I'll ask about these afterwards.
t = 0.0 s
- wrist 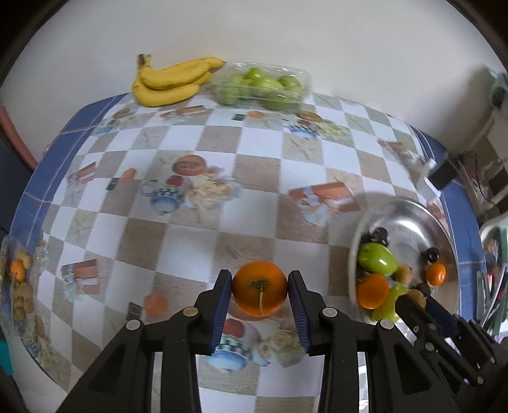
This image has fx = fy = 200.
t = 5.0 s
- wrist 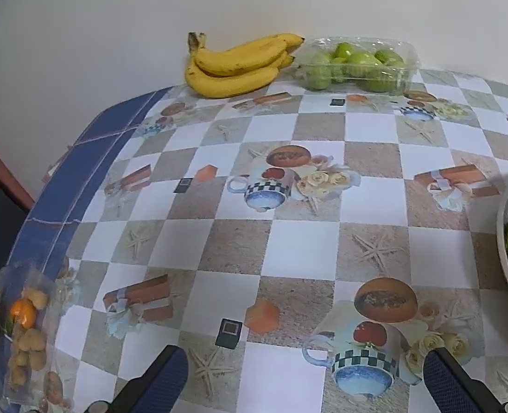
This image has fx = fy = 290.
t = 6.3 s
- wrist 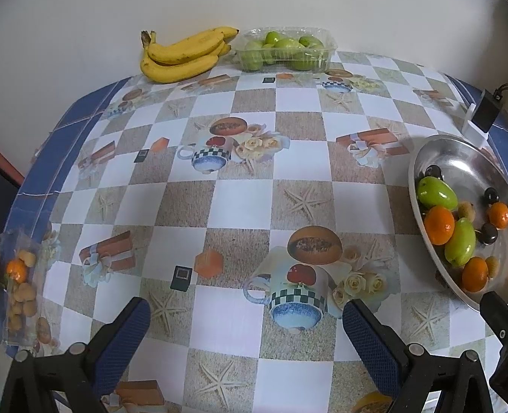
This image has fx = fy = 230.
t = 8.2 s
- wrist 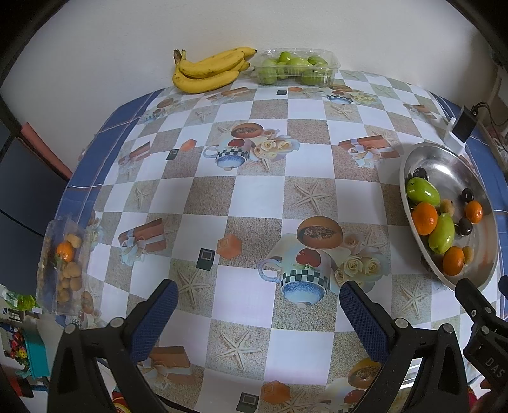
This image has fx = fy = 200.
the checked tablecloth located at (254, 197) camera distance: 0.25 m
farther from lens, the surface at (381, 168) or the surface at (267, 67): the surface at (267, 67)
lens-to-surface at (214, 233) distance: 0.23 m
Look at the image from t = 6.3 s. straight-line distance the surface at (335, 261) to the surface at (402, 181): 0.14 m
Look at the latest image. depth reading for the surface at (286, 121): 0.29 m
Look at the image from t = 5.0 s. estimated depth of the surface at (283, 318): 0.22 m
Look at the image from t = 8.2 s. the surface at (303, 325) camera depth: 0.18 m
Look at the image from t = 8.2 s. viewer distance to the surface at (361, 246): 0.20 m
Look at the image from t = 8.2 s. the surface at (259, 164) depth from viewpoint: 0.27 m
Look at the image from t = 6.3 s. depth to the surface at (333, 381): 0.15 m
